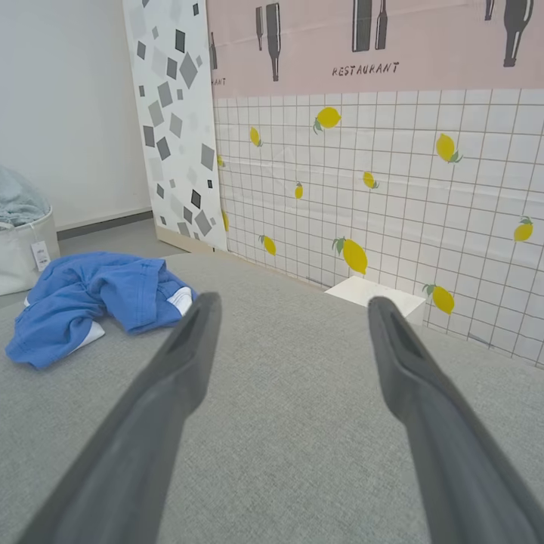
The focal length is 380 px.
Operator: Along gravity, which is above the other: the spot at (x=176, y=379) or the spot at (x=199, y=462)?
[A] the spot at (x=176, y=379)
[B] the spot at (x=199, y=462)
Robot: A
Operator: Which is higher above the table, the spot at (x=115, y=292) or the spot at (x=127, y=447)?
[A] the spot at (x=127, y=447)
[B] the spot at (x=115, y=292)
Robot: A
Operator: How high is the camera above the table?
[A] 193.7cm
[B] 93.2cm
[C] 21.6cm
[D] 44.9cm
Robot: C
